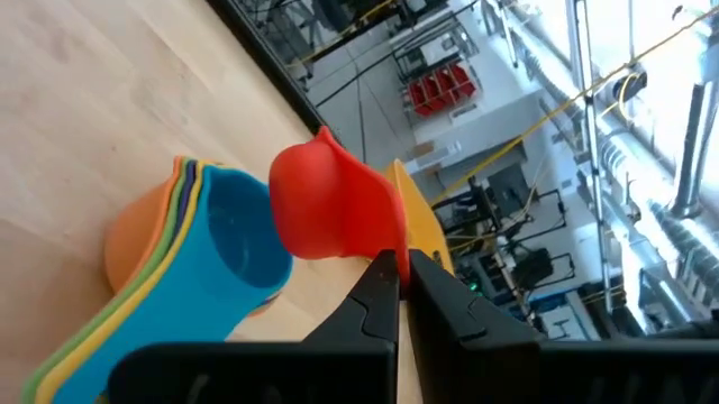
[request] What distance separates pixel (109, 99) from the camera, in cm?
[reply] 21.6
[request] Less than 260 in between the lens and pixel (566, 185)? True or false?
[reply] true
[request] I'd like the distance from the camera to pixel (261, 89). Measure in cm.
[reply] 40.7
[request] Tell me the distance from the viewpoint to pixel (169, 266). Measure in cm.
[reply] 13.8
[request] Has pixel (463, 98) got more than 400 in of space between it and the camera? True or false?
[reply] false
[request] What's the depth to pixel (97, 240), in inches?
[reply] 7.0
